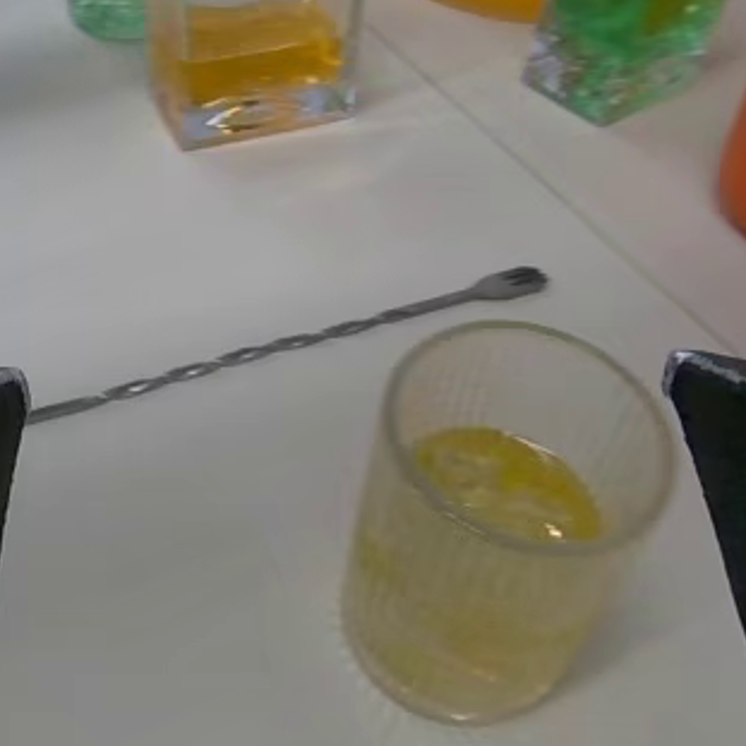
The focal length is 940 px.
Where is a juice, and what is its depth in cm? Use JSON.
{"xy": [464, 622], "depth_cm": 22.8}
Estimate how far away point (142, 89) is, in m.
0.47
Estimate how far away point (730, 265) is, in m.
0.40
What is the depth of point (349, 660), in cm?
27.3
